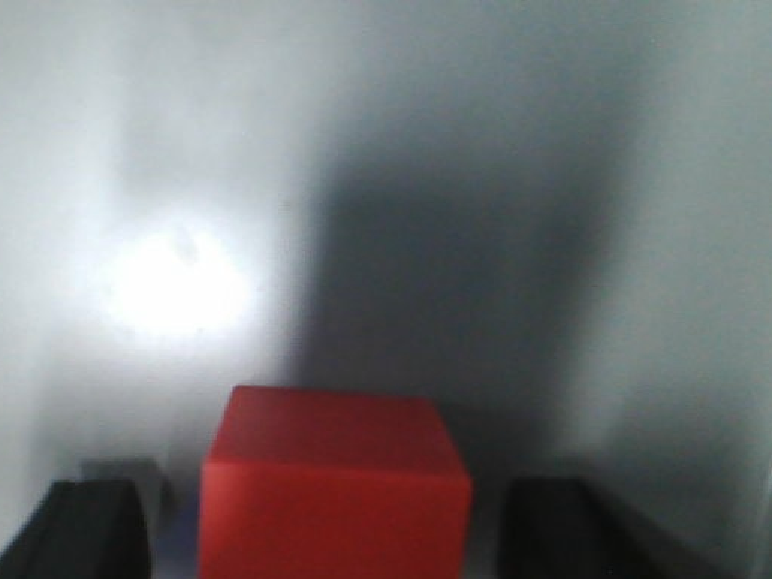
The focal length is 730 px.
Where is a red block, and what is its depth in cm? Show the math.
Pixel: (335, 494)
Endpoints: (201, 540), (461, 557)
Size in pixels = √((461 − 201)² + (557 − 540)²) = 261 px
True size ≈ 3.3 cm
Depth = focal length × true size / size in pixels = 730 × 3.3 / 261 = 9.2 cm
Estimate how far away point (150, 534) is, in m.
0.128
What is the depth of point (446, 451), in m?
0.100
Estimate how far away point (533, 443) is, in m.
0.124
